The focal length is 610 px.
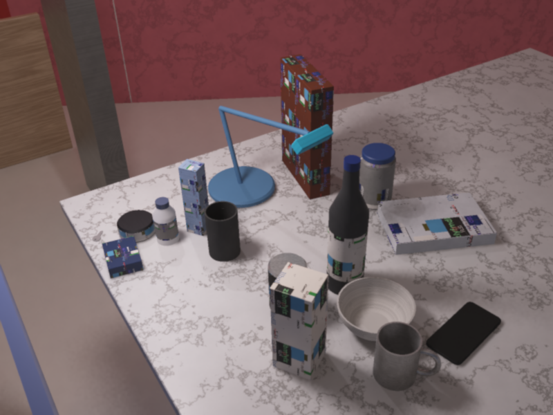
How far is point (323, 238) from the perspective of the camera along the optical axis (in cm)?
138.2

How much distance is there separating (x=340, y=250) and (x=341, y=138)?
631mm

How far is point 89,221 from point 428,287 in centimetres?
78.9

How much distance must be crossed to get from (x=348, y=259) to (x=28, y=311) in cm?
162.0

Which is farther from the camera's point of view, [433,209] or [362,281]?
[433,209]

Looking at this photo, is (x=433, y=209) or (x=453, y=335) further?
(x=433, y=209)

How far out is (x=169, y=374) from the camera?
1.090 m

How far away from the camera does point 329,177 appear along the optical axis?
148.1 cm

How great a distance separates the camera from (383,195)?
1.434m

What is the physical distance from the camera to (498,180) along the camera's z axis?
5.081ft

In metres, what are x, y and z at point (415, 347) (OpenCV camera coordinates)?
(0.240, 0.241, 1.056)

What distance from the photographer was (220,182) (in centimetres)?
153.6

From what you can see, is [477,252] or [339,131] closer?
[477,252]

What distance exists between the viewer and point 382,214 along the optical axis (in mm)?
1409

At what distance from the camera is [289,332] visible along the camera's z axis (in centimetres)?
102.4

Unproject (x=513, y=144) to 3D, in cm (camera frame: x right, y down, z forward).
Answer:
(65.0, -17.2, 168.5)

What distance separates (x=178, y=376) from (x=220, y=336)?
0.114 m
